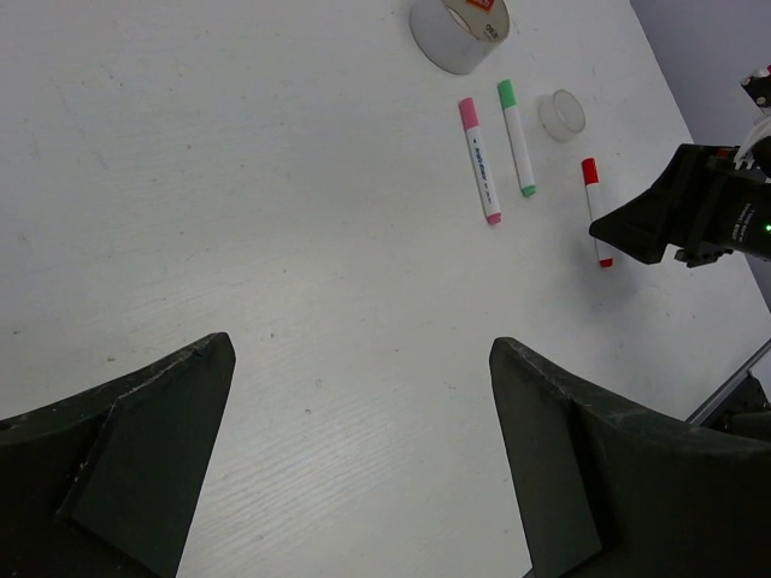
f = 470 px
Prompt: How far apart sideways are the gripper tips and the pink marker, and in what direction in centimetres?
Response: right by 9.7

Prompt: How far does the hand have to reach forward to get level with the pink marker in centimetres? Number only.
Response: 28.6

